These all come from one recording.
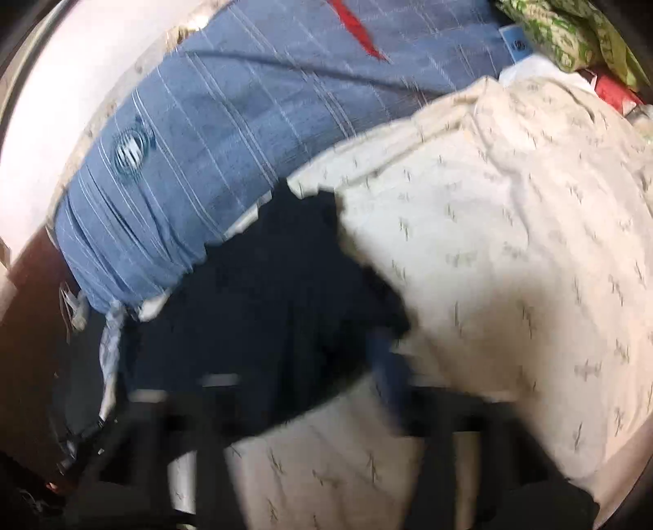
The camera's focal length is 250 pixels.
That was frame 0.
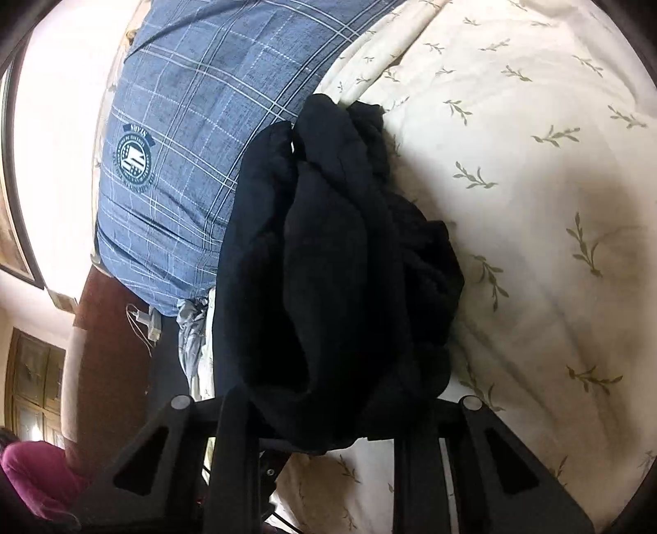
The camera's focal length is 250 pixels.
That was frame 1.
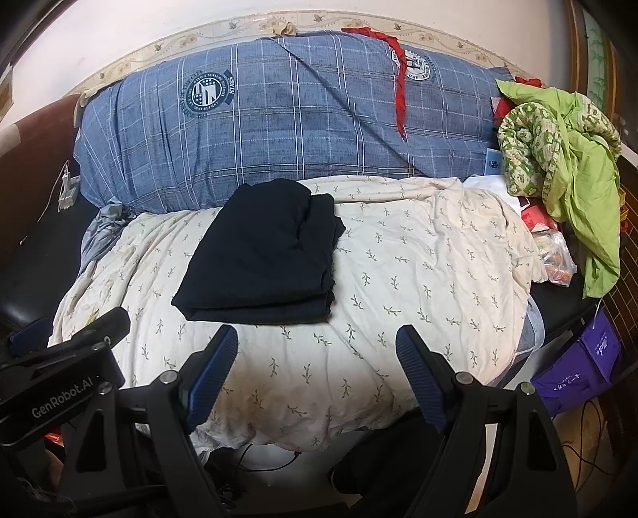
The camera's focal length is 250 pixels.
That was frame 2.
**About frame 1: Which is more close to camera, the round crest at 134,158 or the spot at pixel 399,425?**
The spot at pixel 399,425

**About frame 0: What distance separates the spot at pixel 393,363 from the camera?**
8.8 centimeters

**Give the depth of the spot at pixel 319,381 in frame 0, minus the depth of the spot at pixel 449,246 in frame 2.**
-25.7 centimeters

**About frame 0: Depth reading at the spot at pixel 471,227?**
21.1 centimeters

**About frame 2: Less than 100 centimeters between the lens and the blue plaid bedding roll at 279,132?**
Yes

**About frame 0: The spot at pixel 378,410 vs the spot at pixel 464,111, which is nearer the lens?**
The spot at pixel 378,410

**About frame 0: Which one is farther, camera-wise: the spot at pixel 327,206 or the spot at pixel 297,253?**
The spot at pixel 327,206

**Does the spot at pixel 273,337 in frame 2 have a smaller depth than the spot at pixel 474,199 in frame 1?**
No

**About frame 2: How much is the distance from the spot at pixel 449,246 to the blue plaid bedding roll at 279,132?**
51.0 centimeters

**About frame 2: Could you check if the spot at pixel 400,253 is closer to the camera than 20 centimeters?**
No

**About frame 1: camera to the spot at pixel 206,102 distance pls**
34.8 centimeters

